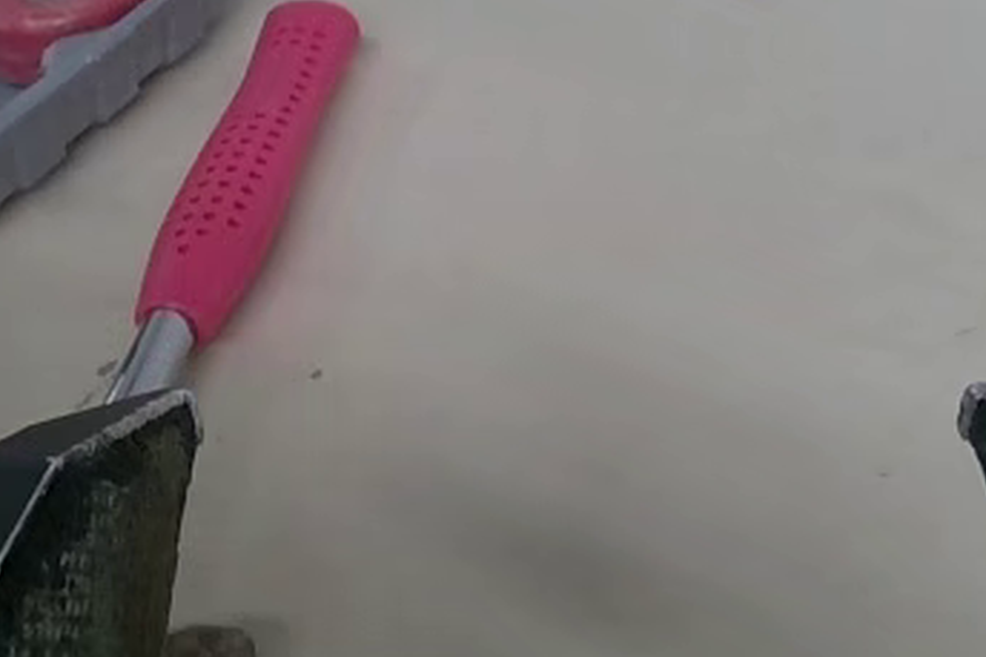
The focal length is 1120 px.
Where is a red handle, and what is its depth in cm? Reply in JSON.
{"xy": [227, 213], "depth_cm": 21.2}
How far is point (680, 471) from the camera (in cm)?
18.6
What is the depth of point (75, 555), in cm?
7.3
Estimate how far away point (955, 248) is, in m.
0.23
